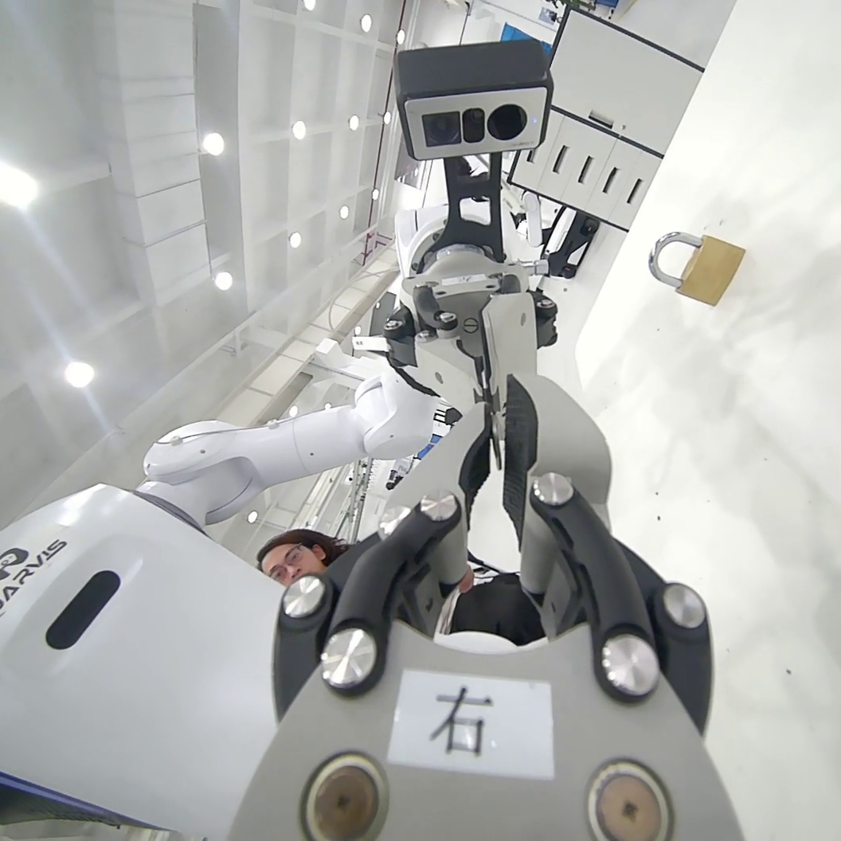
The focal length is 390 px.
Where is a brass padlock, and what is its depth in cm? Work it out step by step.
Position in the image: (712, 267)
Edge pixels: (680, 293), (705, 235)
Apparent size = sqrt((705 - 680)^2 + (293 - 235)^2) = 63 px
Physical size: about 4.3 cm
Depth = focal length * physical size / apparent size = 390 * 4.3 / 63 = 26.6 cm
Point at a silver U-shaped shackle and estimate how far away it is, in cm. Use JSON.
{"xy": [670, 237], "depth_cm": 27.8}
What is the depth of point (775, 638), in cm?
16.6
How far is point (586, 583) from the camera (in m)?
0.07
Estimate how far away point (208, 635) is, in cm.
34.4
